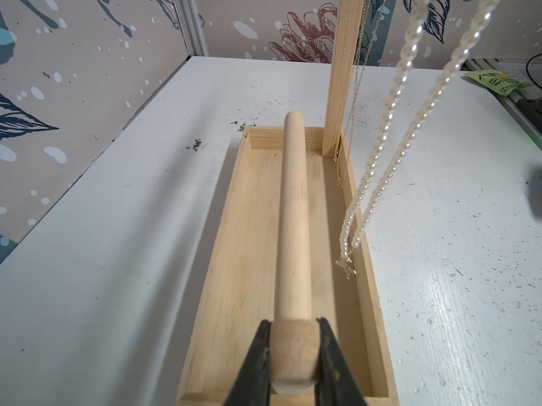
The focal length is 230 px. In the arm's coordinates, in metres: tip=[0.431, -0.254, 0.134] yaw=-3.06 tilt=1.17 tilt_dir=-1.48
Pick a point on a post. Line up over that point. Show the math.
Post: pixel (349, 14)
Where the gripper would land: (293, 327)
Error right in the image ≈ 0.056 m
Error up in the image ≈ 0.251 m
Image right, in the arm's axes = (cos(yaw), sin(yaw)) = (cos(-3.06), sin(-3.06)) = (-0.997, -0.082)
Image up, in the arm's axes = (-sin(yaw), cos(yaw)) = (0.082, -0.997)
Move = error right * image right + error up * image up = 0.056 * (-0.997, -0.082) + 0.251 * (0.082, -0.997) = (-0.035, -0.255) m
New position = tip + move = (0.431, -0.254) + (-0.035, -0.255) = (0.396, -0.509) m
Distance to move = sqrt((-0.035)^2 + (-0.255)^2) = 0.257 m
Lined up before moving (within 0.02 m)? 0.257 >= 0.02, so no
